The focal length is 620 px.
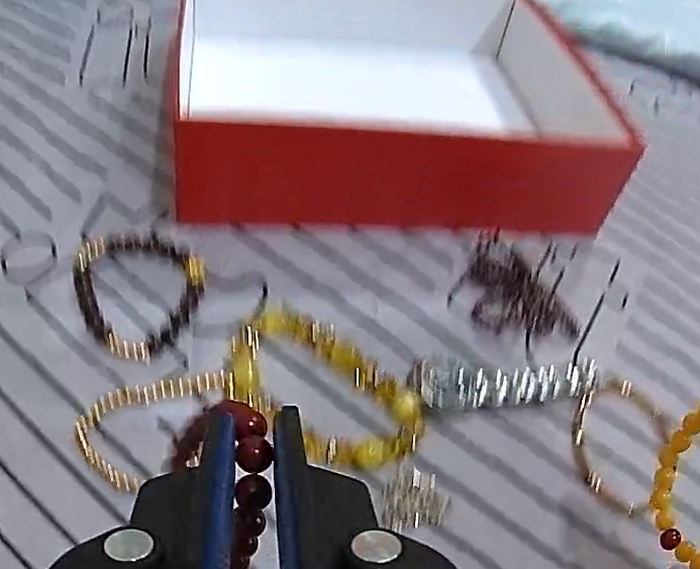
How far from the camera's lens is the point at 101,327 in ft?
0.783

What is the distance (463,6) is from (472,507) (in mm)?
326

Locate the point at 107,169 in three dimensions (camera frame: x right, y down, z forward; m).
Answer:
(-0.123, -0.059, 0.297)

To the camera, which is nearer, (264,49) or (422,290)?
(422,290)

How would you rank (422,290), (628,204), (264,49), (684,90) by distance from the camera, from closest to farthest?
(422,290), (628,204), (264,49), (684,90)

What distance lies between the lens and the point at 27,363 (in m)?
0.223

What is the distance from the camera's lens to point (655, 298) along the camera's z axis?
1.023 ft

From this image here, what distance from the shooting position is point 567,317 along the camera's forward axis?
29.2 cm

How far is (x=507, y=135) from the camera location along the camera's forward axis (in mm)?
261

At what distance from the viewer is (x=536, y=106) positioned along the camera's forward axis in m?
0.384

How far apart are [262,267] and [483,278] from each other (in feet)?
0.348

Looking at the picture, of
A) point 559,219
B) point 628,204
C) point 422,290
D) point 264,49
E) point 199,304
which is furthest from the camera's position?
point 264,49

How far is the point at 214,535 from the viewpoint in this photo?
2.97 inches

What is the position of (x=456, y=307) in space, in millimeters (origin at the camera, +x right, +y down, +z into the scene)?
(49, 11, 283)

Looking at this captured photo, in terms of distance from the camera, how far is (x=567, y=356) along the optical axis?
0.279 metres

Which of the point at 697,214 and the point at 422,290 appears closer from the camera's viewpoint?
the point at 422,290

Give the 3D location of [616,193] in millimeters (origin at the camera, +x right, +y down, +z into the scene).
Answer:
(142, -46, 304)

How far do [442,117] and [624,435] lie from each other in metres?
0.215

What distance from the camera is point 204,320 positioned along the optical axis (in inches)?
9.99

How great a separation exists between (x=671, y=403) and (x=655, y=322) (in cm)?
4.7

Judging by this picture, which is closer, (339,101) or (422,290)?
(422,290)

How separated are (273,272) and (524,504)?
14.7 centimetres

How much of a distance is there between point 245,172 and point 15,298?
0.376 ft
